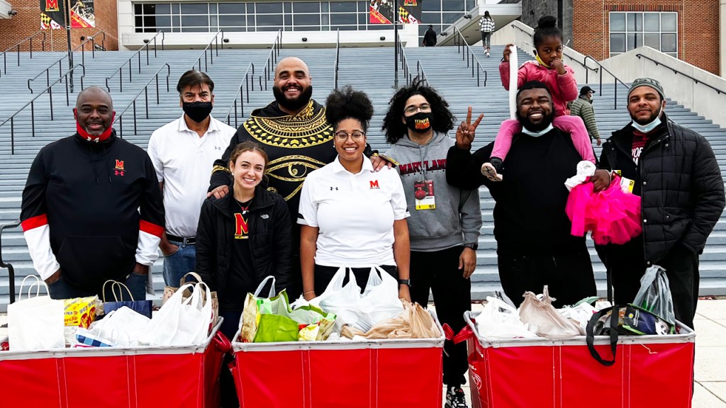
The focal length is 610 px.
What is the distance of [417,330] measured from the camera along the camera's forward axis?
2881 mm

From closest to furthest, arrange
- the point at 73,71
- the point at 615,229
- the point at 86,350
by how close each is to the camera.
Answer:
1. the point at 86,350
2. the point at 615,229
3. the point at 73,71

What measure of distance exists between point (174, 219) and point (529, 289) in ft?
7.83

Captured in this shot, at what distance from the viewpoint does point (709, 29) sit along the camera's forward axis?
28.1 metres

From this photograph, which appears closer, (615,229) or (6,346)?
(6,346)

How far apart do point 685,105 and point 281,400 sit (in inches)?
583

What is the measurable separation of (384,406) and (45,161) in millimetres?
2497

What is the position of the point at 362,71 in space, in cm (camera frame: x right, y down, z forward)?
(-1, -416, 1914)

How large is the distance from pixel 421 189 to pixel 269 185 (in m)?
0.96

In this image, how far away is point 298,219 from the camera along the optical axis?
3.68 meters

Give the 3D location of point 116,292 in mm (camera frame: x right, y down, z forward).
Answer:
(-1567, 561, 3891)

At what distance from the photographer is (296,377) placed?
2.81m

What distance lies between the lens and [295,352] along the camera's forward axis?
2.80 metres

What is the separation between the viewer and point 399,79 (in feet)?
58.8

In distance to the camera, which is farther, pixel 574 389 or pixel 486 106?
pixel 486 106

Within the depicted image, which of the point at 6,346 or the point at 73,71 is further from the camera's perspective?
the point at 73,71

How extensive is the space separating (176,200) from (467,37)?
114ft

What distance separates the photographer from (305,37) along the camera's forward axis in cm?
3403

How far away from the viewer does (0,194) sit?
9.55 m

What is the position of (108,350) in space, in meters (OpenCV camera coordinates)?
(-1.15, 0.67, 2.77)

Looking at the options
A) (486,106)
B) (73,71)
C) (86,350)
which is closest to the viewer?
(86,350)

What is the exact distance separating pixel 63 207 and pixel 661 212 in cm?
355

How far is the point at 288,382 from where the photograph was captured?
2.81m
